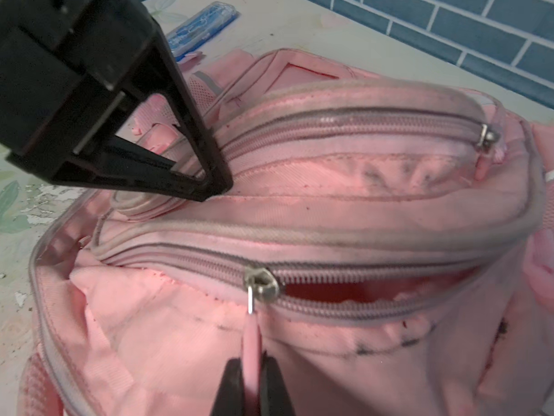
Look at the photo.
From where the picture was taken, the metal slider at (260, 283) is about 10 centimetres away.
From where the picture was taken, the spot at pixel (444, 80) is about 44 centimetres away.
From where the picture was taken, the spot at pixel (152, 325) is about 12 centimetres away.
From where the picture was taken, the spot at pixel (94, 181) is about 11 centimetres away.
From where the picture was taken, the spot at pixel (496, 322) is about 15 centimetres away.
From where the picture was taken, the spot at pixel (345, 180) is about 13 centimetres away.
